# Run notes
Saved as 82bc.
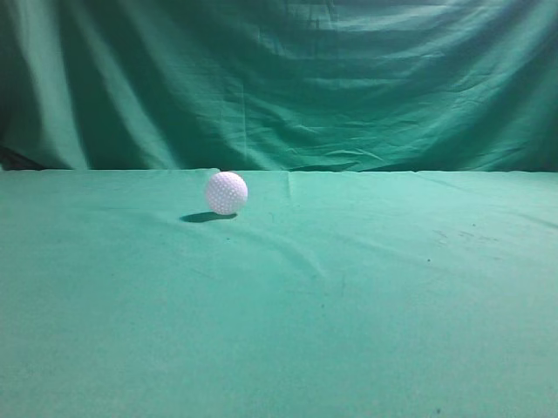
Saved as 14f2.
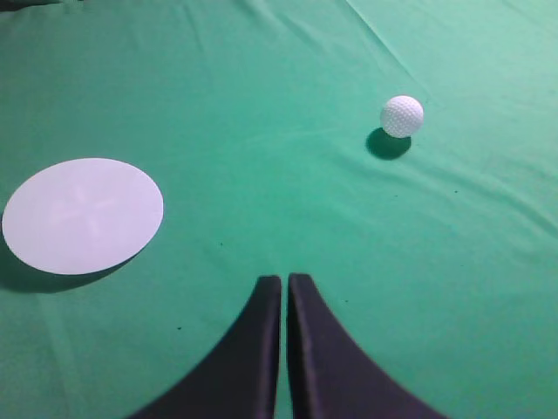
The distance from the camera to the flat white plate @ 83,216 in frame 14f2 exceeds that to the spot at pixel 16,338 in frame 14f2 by 5.9 cm.
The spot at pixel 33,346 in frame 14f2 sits 28.1 cm from the camera.
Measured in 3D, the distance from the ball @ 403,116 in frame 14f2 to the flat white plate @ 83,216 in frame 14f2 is 28.7 cm.
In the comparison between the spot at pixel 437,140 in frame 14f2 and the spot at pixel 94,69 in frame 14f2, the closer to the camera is the spot at pixel 437,140 in frame 14f2.
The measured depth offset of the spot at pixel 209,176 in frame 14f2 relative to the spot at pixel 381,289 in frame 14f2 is 7.2 cm.
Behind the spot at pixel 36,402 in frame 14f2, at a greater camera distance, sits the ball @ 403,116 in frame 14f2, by 13.4 cm.
